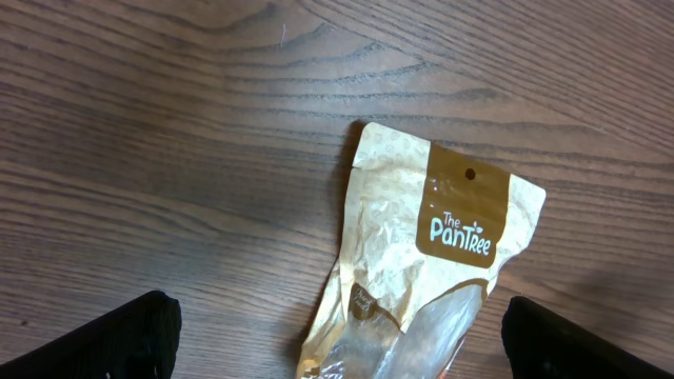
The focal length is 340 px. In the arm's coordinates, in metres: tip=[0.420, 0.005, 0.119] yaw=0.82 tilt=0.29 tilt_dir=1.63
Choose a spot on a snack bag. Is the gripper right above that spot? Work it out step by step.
Snack bag: pixel (440, 212)
Spot straight below the gripper: (296, 194)
Offset right in the picture ≈ 0.083 m
Offset up in the picture ≈ -0.005 m
Picture right, in the arm's axes = (cos(yaw), sin(yaw)) = (cos(0.82), sin(0.82)) = (0.682, 0.731)
Picture up, in the arm's axes = (-sin(yaw), cos(yaw)) = (-0.731, 0.682)
Move = offset right × picture right + offset up × picture up = 0.083 × (0.682, 0.731) + (-0.005) × (-0.731, 0.682) = (0.060, 0.057) m
Target = tip + move = (0.420, 0.005) + (0.060, 0.057) = (0.480, 0.062) m
Length of the move = √(0.060² + 0.057²) = 0.083 m
Lined up (within 0.02 m)? 0.083 ≥ 0.02, so no
